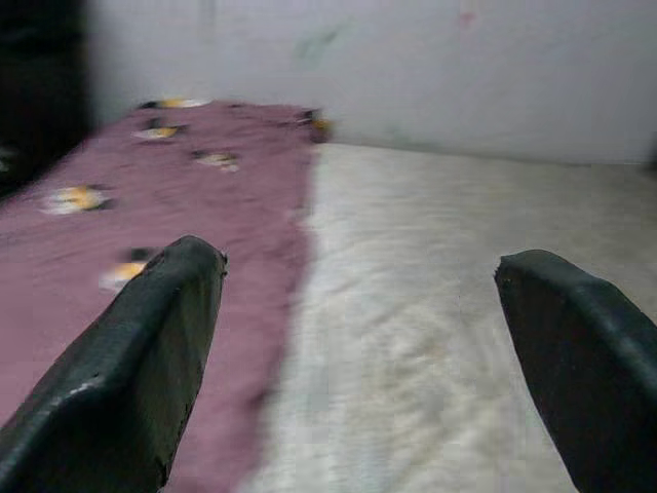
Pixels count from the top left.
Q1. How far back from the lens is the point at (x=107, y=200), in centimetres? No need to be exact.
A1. Approximately 89 cm.

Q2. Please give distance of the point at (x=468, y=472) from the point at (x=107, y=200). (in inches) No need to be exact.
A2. Approximately 33 in.

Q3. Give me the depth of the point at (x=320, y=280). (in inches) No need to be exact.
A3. Approximately 29 in.

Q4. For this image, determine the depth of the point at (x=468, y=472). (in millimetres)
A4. Approximately 472 mm.

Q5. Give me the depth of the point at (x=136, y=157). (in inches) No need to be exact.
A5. Approximately 41 in.

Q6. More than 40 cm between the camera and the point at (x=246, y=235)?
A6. Yes.

